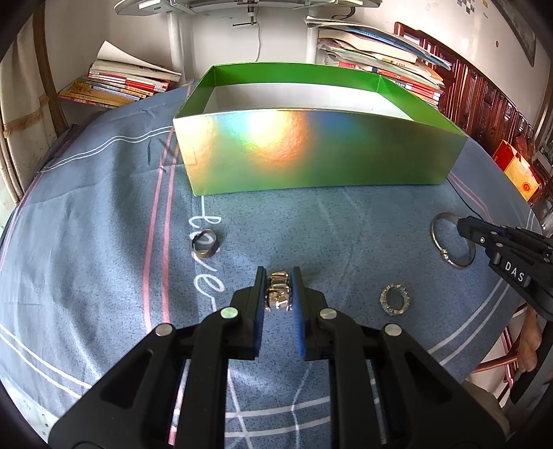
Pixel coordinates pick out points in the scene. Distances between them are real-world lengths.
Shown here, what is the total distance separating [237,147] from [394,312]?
5.97 inches

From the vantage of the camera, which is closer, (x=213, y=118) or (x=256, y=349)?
(x=256, y=349)

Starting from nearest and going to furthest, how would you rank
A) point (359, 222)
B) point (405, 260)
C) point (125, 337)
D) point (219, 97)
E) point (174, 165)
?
point (125, 337) < point (405, 260) < point (359, 222) < point (174, 165) < point (219, 97)

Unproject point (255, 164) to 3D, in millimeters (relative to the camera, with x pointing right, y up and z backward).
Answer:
(-15, 41, -153)

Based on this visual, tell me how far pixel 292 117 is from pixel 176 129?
0.08 m

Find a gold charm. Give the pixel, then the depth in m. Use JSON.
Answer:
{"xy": [277, 292], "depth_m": 0.110}

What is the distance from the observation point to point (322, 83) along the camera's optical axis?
10.89 inches

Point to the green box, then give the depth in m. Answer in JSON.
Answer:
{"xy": [311, 152], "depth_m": 0.150}

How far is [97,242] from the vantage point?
0.14 m

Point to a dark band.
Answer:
(205, 243)

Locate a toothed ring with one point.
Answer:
(395, 298)

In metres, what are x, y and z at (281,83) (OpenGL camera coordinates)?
(0.007, 0.204, -0.272)

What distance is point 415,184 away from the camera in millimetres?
195

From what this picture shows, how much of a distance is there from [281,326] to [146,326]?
85mm

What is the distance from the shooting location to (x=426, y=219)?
165mm

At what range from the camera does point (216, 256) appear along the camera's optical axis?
140 millimetres

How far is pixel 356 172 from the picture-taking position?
171 mm

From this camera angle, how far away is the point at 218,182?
161mm

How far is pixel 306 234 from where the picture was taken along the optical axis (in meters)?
0.15

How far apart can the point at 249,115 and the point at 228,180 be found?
0.06m
